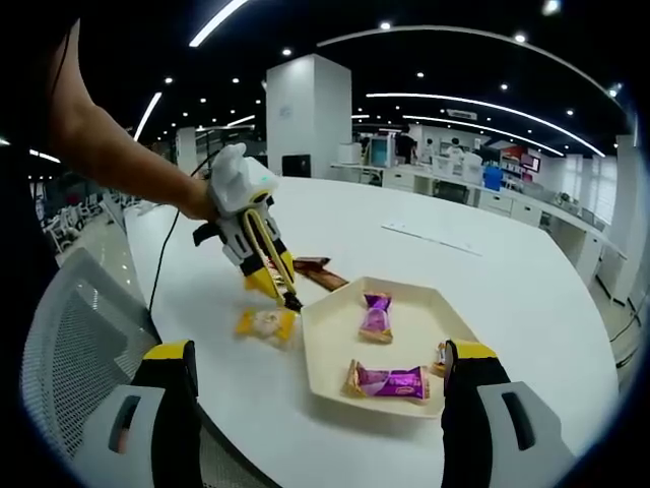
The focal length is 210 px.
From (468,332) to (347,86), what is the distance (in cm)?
386.1

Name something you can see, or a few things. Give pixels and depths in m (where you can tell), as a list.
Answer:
- cream hexagonal tray [329, 357]: 0.219 m
- yellow-ended clear candy [264, 323]
- grey mesh chair [71, 334]

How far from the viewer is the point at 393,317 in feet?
0.89

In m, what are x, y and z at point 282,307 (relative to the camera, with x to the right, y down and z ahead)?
(-0.054, 0.084, 0.298)

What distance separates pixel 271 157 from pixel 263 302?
3.35m

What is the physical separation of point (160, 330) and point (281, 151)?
325.7cm

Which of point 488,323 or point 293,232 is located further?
point 293,232

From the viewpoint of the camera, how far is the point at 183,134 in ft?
14.28

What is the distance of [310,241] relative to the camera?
512 millimetres

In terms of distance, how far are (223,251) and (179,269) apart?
0.22m

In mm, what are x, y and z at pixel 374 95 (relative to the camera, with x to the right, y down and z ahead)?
(1265, -3616, 3988)

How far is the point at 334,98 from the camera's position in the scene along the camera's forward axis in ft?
8.81

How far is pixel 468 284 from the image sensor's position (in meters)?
0.33

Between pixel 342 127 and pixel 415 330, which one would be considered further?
pixel 342 127

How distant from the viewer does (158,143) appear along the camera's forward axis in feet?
14.14

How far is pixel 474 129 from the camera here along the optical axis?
4292 mm

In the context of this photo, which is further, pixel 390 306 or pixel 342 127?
pixel 342 127

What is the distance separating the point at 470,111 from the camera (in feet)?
12.25
